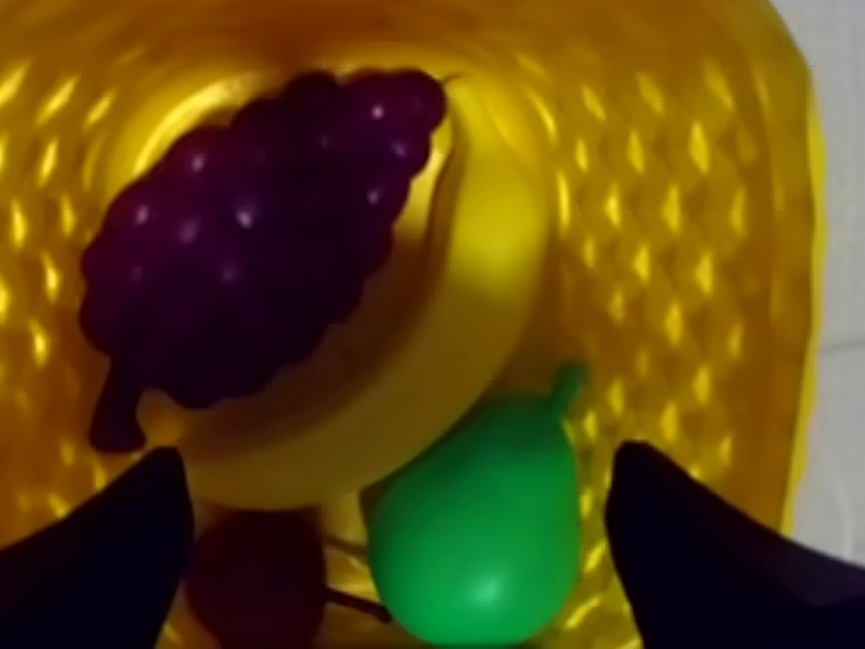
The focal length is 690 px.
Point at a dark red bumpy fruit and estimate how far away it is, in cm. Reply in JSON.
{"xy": [239, 248], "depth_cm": 15.3}
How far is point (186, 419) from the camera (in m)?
0.185
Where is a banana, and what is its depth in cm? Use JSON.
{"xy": [335, 450], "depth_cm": 18.6}
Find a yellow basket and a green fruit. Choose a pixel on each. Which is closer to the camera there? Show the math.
Yellow basket: at (41, 75), depth: about 11.7 cm
Green fruit: at (474, 522), depth: about 16.5 cm
Compare the depths: 11.7 < 16.5
Closer: yellow basket
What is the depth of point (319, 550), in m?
0.209
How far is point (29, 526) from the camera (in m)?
0.128
